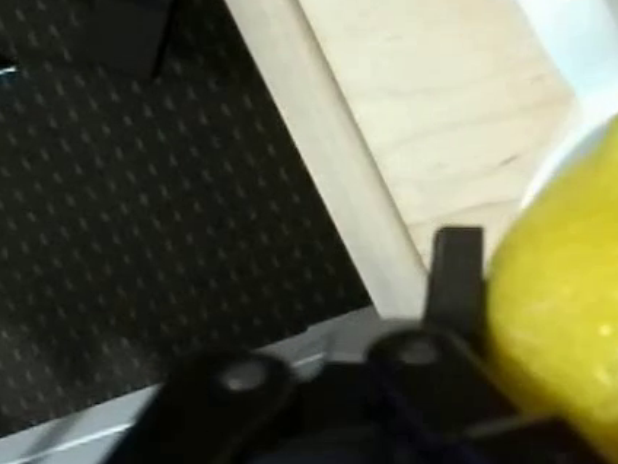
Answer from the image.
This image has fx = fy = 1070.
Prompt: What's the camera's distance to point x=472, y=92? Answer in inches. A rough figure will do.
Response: around 12 in

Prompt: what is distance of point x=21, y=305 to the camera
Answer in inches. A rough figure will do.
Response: around 50 in

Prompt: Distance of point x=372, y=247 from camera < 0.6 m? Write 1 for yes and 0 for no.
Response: 1

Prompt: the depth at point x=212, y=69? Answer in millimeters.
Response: around 1097 mm

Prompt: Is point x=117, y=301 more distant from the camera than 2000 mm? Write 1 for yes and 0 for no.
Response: 0

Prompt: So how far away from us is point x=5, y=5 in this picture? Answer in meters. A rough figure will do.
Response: around 1.13 m

